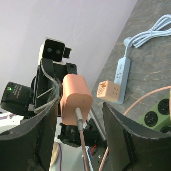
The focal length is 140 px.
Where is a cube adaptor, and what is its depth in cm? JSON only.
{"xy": [109, 91], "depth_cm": 45.4}
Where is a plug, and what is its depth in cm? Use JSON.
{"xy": [75, 98], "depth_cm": 13.7}
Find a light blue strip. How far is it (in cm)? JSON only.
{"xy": [122, 80], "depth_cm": 48.9}
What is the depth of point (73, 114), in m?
0.15
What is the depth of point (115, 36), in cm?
71.3
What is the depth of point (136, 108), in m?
0.42
